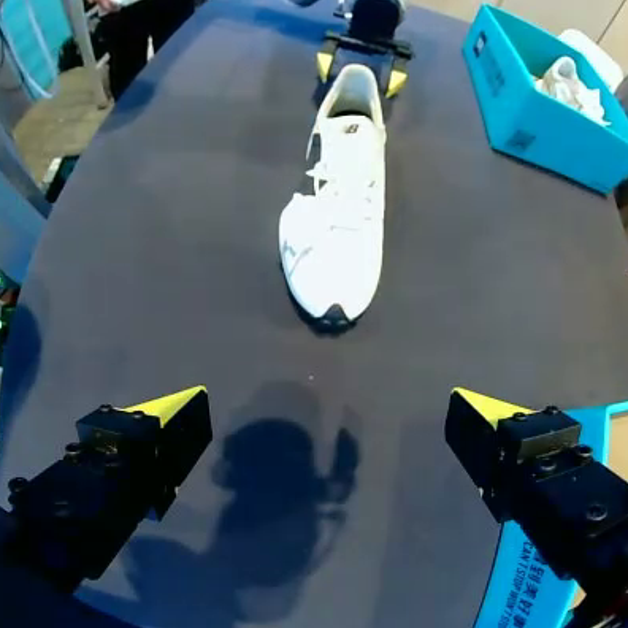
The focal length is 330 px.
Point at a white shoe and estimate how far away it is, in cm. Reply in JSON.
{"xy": [333, 219], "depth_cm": 30.3}
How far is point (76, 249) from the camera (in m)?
0.334
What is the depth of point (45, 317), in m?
0.296
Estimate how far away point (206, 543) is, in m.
0.237
